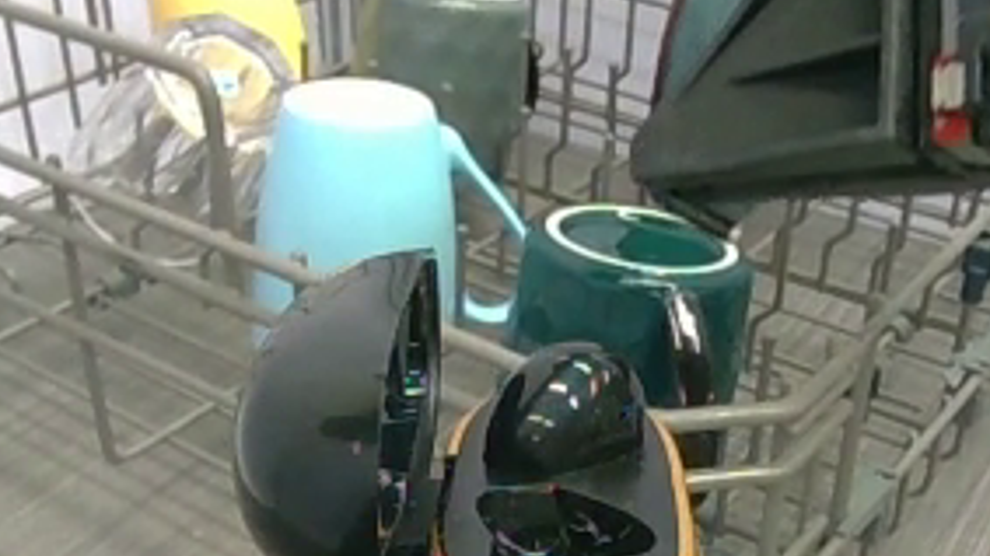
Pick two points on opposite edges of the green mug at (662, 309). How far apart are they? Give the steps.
Actual size ≈ 8.0 cm
Endpoints: (519, 280), (746, 326)
Size in pixels = √((746 − 519)² + (326 − 280)²) = 232 px
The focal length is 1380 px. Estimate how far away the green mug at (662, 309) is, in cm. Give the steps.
Distance = focal length × actual size / size in pixels = 1380 × 8.0 / 232 = 47.6 cm
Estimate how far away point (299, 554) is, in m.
0.104
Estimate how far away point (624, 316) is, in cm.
45.4
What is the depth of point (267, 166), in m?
0.529
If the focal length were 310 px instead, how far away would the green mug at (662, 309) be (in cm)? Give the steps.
Distance = focal length × actual size / size in pixels = 310 × 8.0 / 232 = 10.7 cm
